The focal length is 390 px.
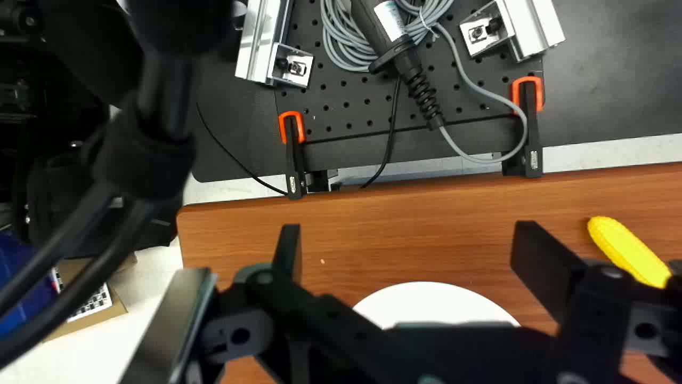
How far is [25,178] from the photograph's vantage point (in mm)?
1085

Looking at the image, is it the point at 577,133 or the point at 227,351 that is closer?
the point at 227,351

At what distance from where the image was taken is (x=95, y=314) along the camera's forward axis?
4.865 ft

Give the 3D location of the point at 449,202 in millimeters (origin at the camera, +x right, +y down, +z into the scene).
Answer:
(120, 10, 440)

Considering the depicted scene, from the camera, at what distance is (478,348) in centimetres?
8.9

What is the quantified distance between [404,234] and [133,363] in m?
0.392

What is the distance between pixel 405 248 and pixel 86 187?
3.195ft

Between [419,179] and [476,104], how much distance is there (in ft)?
0.361

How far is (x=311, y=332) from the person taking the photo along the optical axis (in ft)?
0.285

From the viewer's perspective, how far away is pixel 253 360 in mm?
523

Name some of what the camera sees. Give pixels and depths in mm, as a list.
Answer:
- dish (434,304): 398 mm

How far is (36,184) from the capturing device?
103.6 centimetres

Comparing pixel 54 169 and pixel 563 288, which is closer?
pixel 563 288

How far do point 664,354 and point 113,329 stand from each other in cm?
190.0

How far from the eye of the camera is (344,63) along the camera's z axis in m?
0.470

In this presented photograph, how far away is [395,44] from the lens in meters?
0.423

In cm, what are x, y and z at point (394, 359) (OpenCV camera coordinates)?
(1.0, 3.2, 7.4)

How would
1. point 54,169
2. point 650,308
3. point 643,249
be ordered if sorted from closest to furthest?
point 650,308 < point 643,249 < point 54,169
